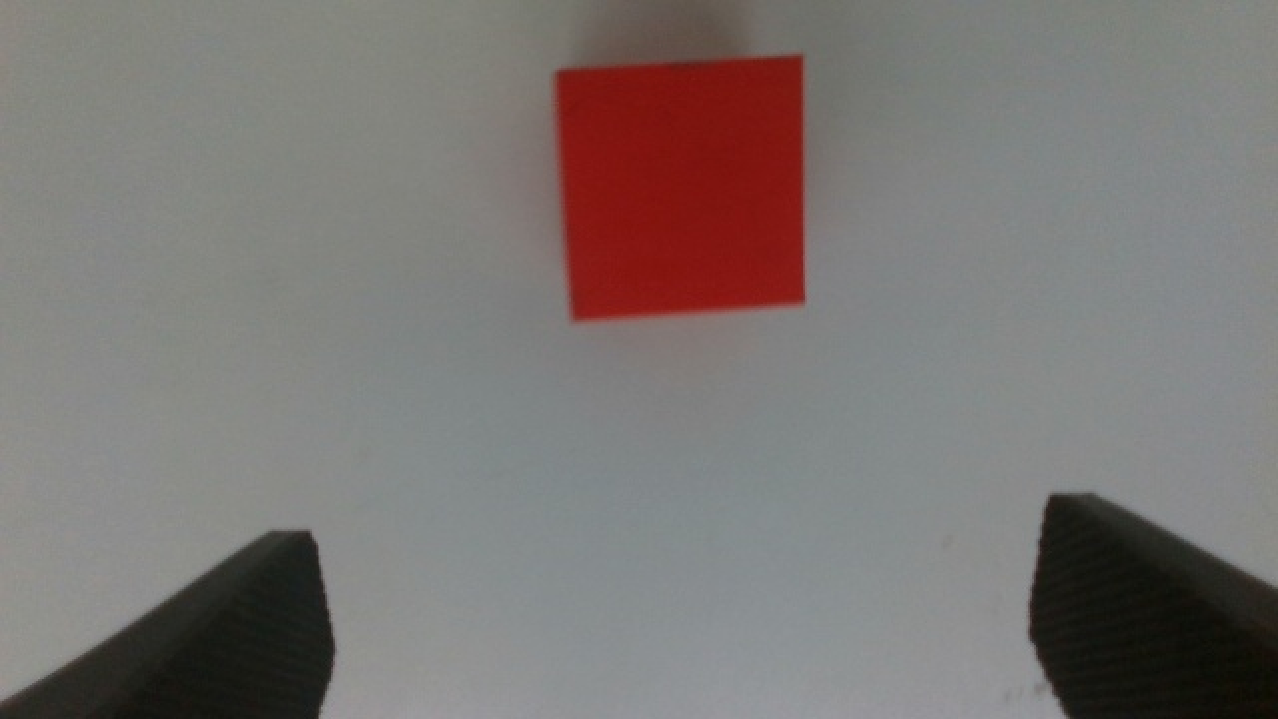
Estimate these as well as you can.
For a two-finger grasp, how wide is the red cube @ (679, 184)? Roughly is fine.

About 5 centimetres.

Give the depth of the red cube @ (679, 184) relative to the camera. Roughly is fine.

About 18 centimetres.

